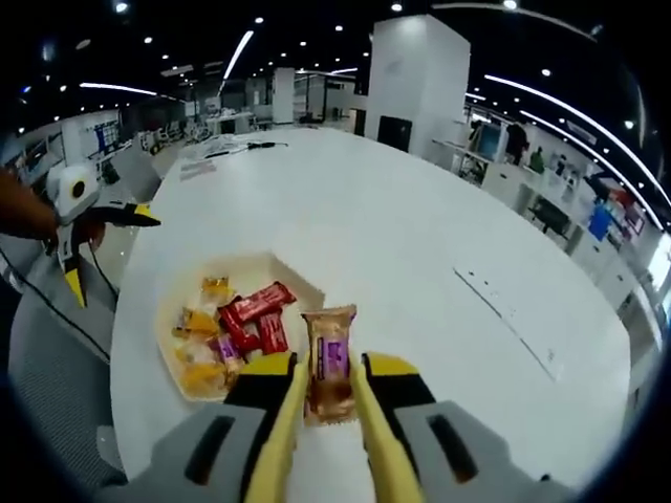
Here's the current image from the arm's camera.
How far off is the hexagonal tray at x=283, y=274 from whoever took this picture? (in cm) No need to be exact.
30 centimetres
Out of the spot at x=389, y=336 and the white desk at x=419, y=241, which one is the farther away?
the white desk at x=419, y=241
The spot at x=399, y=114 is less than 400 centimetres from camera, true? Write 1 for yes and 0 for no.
1
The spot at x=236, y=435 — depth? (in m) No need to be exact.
0.04 metres
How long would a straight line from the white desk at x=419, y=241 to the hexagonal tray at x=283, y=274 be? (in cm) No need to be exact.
28 centimetres
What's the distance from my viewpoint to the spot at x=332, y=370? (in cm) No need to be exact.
11 centimetres
